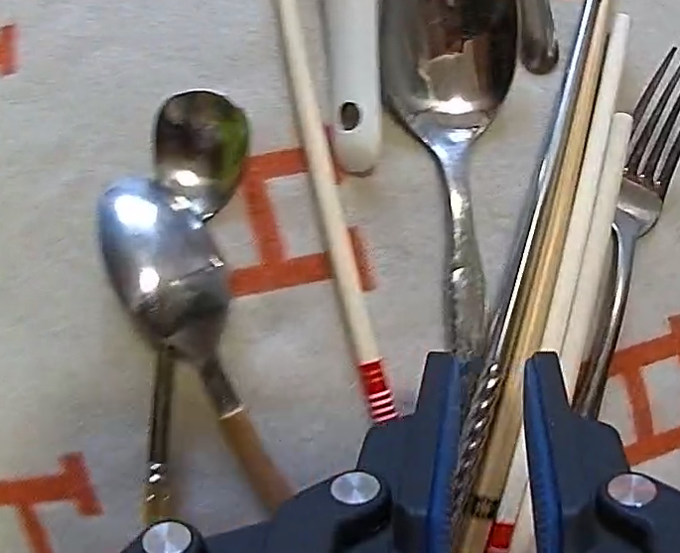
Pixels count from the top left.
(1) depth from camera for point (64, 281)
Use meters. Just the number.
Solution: 0.151
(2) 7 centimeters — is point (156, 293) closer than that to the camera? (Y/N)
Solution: N
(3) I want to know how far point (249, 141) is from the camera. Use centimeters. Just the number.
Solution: 15.7
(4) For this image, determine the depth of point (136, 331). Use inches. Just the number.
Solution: 5.9
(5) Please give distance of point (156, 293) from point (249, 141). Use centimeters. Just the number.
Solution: 4.7
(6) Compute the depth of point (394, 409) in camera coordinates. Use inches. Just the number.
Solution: 5.9
